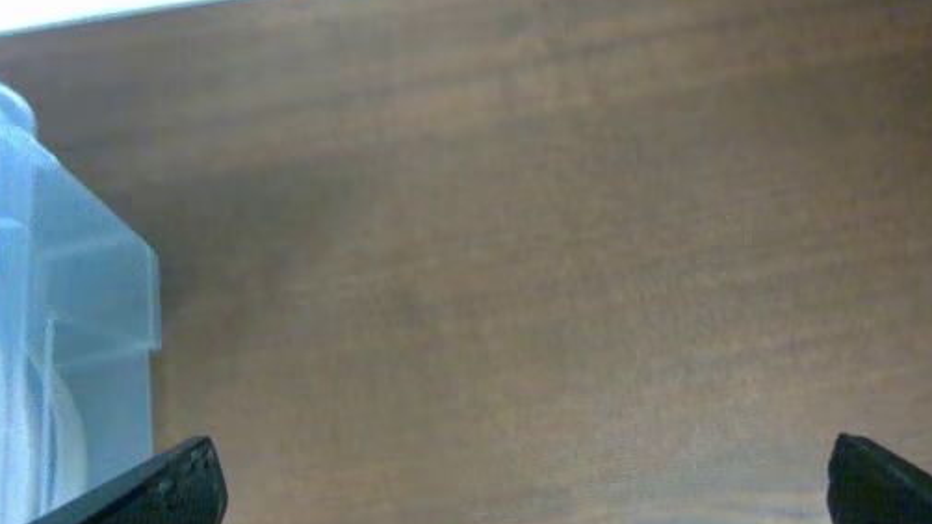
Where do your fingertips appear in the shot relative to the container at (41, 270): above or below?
Below

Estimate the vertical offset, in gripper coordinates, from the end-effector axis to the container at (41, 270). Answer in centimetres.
4.1 centimetres down

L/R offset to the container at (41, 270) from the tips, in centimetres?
20.0 centimetres left

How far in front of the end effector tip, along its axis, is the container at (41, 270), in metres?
About 0.153 metres

